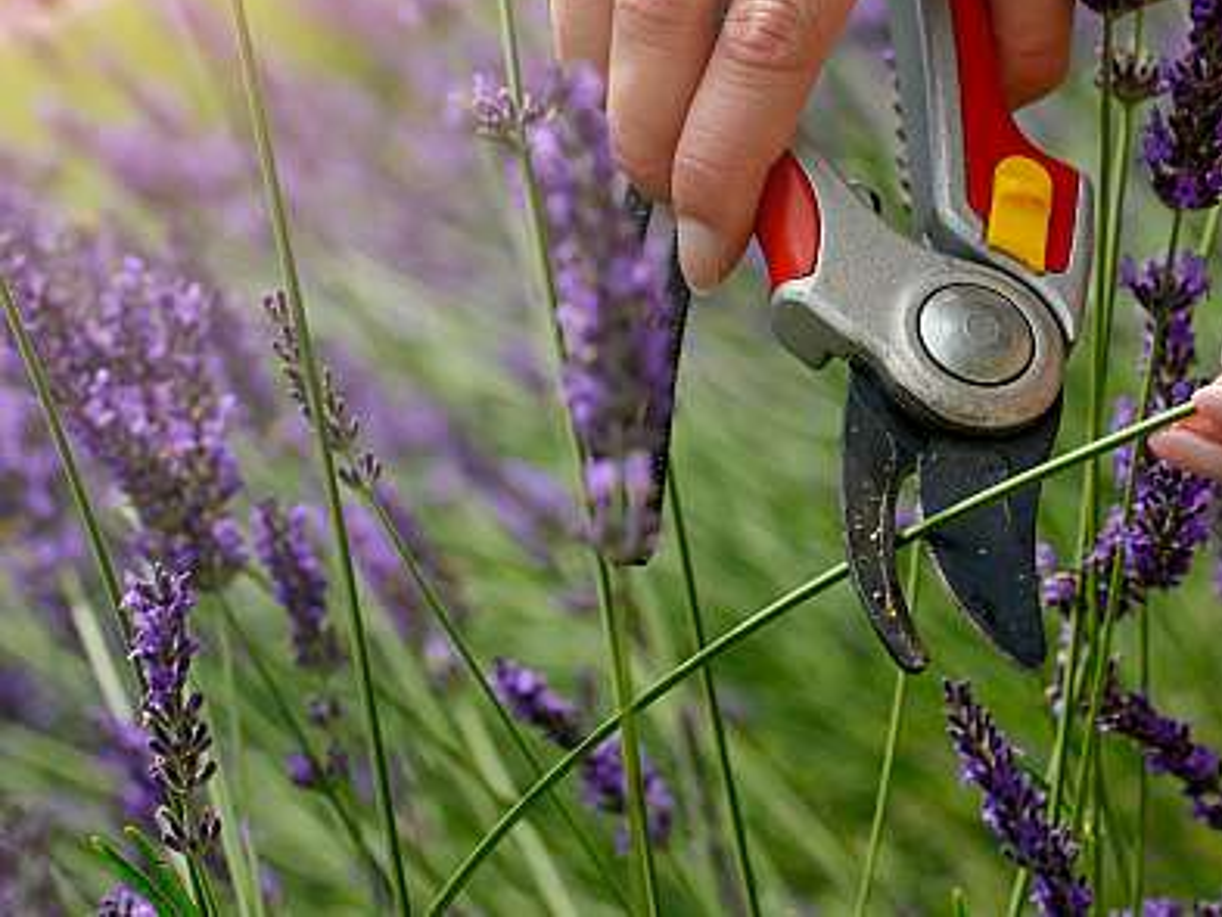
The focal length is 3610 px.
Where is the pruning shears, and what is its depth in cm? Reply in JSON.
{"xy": [937, 306], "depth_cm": 64.3}
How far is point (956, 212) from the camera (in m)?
0.669
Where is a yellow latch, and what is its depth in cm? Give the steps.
Location: (1021, 209)
Edges: (1018, 156), (1027, 265)
Apparent span = √((1027 − 1018)² + (265 − 156)²) = 109 px
Physical span ≈ 2.0 cm
Depth = focal length × physical span ÷ apparent span = 3610 × 2.0 ÷ 109 = 66.2 cm
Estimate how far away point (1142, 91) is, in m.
0.661
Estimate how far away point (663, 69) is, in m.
0.639
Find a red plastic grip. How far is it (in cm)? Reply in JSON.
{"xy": [996, 110], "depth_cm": 68.2}
